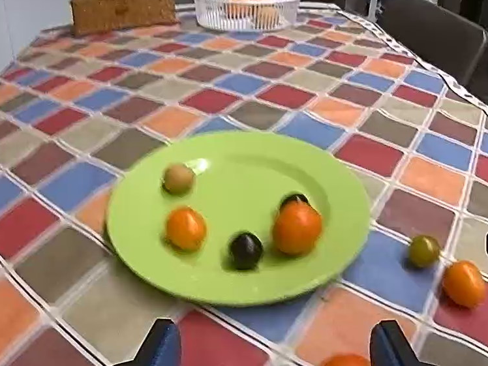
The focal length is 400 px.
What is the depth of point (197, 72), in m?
0.612
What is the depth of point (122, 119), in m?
0.483
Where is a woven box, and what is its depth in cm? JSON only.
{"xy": [123, 6], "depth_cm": 80.3}
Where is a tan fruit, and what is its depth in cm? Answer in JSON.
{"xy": [177, 178], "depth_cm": 34.9}
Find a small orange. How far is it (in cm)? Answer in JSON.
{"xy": [464, 284], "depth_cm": 27.5}
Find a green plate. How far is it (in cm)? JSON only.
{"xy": [254, 174], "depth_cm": 39.0}
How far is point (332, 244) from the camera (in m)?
0.307
